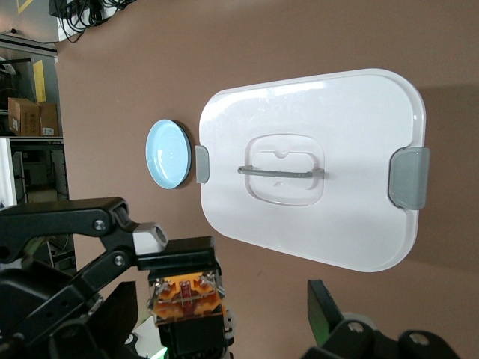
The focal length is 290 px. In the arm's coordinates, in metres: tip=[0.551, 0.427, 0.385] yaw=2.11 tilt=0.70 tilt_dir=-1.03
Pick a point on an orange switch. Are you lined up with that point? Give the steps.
Orange switch: at (185, 298)
Where the gripper would land if it went straight down: (222, 286)
Error right in the image ≈ 0.001 m
Error up in the image ≈ 0.004 m
Image right, in the arm's axes = (cos(yaw), sin(yaw)) = (cos(2.11), sin(2.11)) = (-0.513, 0.858)
Image up, in the arm's axes = (-sin(yaw), cos(yaw)) = (-0.858, -0.513)
Move = error right · image right + error up · image up = 0.001 · (-0.513, 0.858) + 0.004 · (-0.858, -0.513) = (-0.004, -0.001) m
Target = tip + move = (0.551, 0.427) + (-0.004, -0.001) = (0.547, 0.426) m
Length of the move = √((-0.004)² + (-0.001)²) = 0.004 m
Lined up (within 0.02 m)? 0.004 < 0.02, so yes
